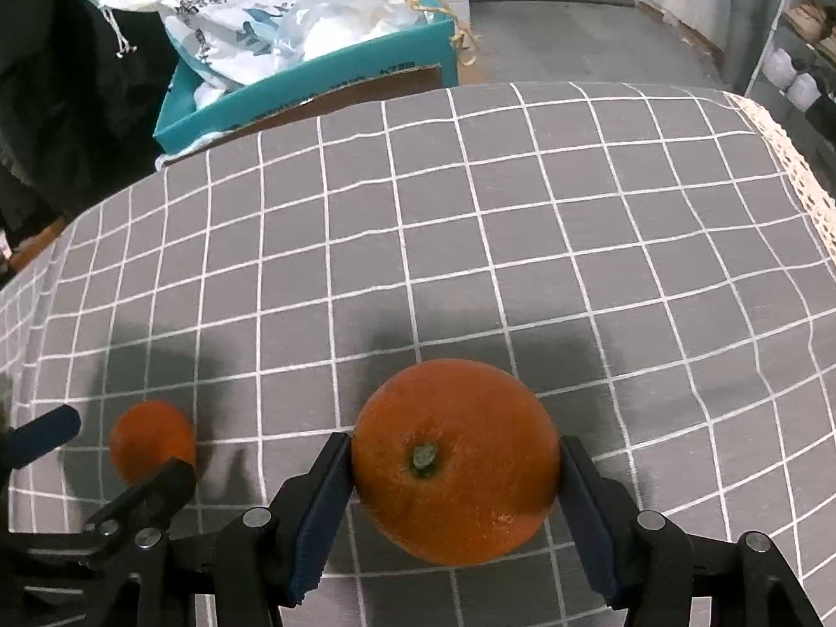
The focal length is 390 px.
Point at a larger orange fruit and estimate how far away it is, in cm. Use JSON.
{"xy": [454, 451], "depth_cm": 9.3}
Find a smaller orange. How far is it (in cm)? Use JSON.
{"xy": [153, 434], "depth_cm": 13.2}
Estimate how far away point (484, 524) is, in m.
0.090
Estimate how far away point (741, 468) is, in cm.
13.5
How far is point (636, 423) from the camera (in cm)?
15.2
